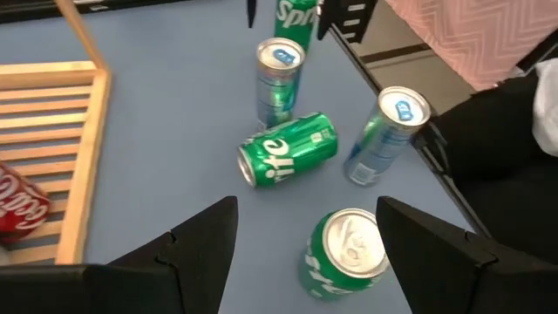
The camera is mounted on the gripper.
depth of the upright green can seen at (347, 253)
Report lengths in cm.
21.4 cm
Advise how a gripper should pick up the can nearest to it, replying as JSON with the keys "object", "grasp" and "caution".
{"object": "green can nearest the gripper", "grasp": "place one finger on each side of the can's body and close evenly", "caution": "squeeze gently, as the thin metal can dent"}
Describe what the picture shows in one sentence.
A two-fingered black gripper hovers over a grey-blue table holding several green and blue drink cans, with a red can on a slatted wooden rack at the left and part of a person at the right.
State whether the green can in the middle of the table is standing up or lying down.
It is lying on its side.
